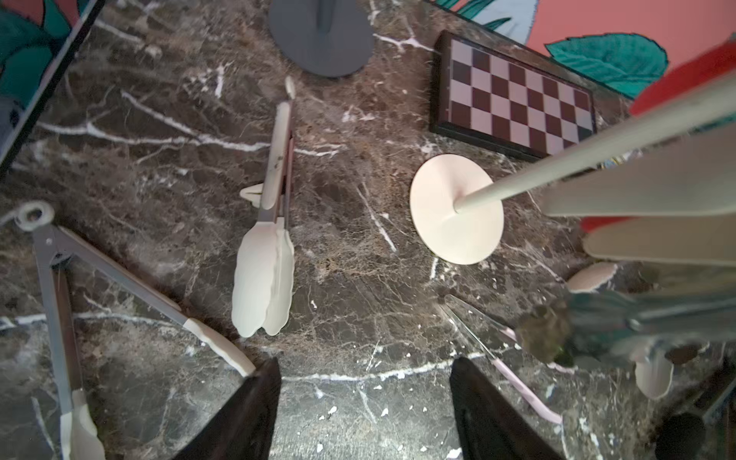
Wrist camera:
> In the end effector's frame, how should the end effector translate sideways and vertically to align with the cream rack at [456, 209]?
0.122 metres to the right; 0.047 metres down
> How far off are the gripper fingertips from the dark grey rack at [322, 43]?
0.365 metres
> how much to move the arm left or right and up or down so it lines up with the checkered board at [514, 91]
0.224 metres to the right; 0.079 metres up
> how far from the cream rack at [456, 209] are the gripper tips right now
0.274 metres
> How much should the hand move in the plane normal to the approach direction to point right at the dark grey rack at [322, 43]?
0.051 metres to the left; 0.132 metres up
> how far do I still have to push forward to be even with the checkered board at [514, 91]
0.356 metres
